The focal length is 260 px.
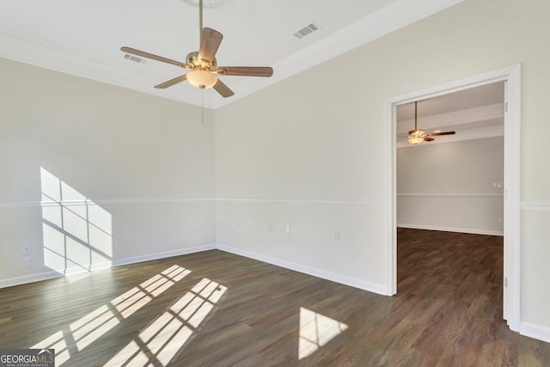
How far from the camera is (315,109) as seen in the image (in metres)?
3.47

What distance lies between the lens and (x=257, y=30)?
3.02 meters

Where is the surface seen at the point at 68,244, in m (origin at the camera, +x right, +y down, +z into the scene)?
(-2.90, 0.86, 3.60)

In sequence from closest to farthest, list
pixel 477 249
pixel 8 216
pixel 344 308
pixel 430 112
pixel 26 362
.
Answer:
1. pixel 26 362
2. pixel 344 308
3. pixel 8 216
4. pixel 477 249
5. pixel 430 112

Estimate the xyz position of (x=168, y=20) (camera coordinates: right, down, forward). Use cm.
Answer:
(-117, -179, 281)

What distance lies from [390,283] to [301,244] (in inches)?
50.2

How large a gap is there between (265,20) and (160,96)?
99.4 inches

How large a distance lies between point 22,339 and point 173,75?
3.65 meters

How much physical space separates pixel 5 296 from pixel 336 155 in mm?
4126

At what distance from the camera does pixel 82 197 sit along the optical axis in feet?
12.2

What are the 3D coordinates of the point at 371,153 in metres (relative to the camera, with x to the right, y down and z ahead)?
(1.10, -0.34, 2.92)

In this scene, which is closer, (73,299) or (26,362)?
(26,362)

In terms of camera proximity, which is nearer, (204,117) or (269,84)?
(269,84)

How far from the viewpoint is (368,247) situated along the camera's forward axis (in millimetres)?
2959

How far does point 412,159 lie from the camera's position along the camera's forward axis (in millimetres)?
7453

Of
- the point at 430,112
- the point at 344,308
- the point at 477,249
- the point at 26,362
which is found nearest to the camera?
the point at 26,362

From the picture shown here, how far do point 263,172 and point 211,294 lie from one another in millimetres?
2048

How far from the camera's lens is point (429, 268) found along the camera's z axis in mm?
3666

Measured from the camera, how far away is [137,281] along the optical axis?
3.31 metres

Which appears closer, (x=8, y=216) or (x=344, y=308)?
(x=344, y=308)

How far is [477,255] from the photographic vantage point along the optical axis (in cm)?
429

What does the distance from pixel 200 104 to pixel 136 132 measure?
4.38 ft

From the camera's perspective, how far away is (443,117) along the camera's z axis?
587cm
